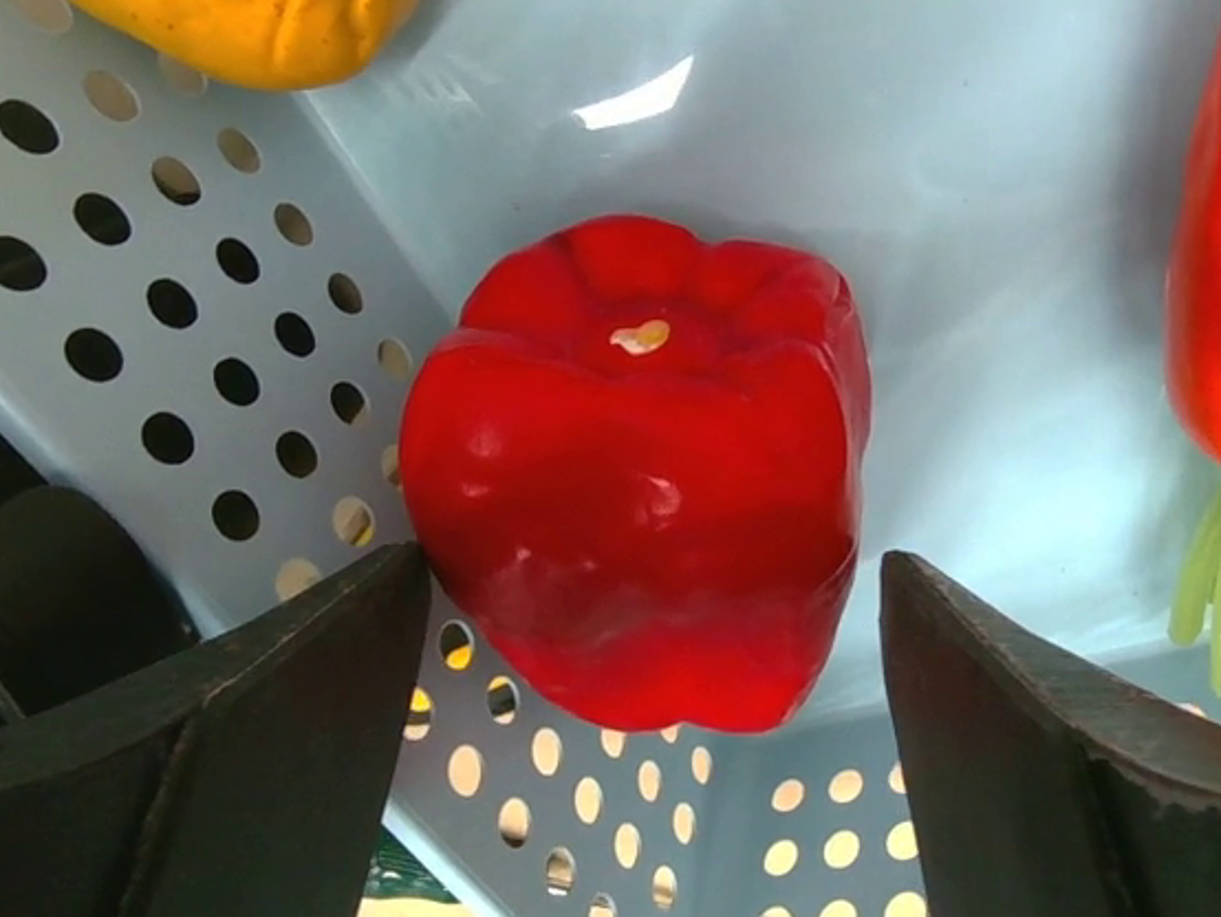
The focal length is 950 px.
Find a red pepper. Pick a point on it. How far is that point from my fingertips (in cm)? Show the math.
Where the fingertips would meet: at (653, 563), depth ≈ 14.8 cm
Red pepper: at (638, 406), depth ≈ 12.9 cm
Ahead = object depth − fingertip depth = 12.9 − 14.8 = -1.9 cm
Right of the fingertips ≈ -0.1 cm
Down from the fingertips ≈ -2.4 cm
Total distance = √(ahead² + right² + down²) = √((-1.9)² + (-0.1)² + (-2.4)²) = 3.1 cm
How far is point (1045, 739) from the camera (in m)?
0.079
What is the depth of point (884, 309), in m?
0.175
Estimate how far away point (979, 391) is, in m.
0.180
